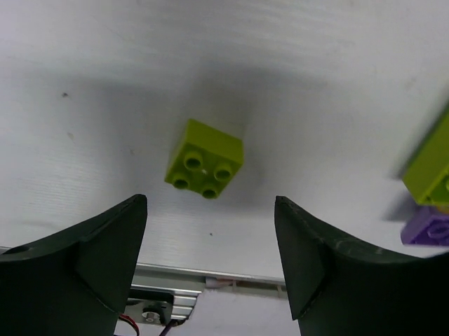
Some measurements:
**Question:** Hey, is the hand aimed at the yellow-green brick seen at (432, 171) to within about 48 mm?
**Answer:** no

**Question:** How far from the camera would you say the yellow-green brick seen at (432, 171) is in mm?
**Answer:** 141 mm or so.

